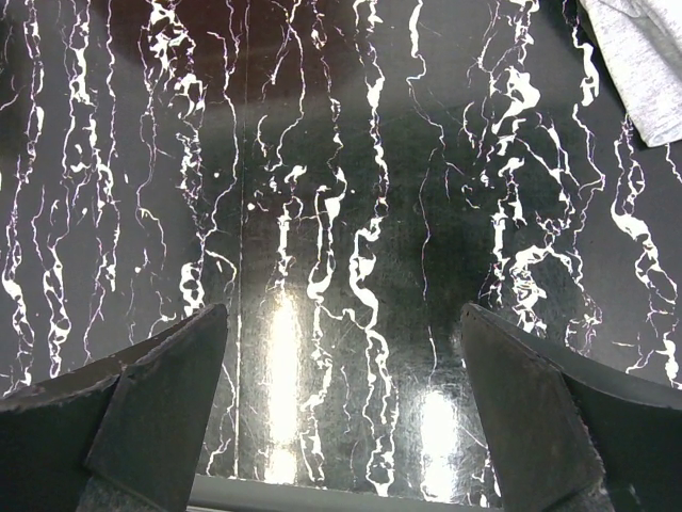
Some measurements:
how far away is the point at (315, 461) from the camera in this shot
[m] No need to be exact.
0.37 meters.
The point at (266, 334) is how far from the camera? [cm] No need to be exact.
39 centimeters.
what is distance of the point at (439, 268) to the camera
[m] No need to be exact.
0.36 meters.
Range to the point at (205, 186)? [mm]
407 millimeters.
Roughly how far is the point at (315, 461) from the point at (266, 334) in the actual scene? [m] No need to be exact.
0.12 meters.
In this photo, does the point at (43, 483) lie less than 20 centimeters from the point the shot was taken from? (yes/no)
Yes.
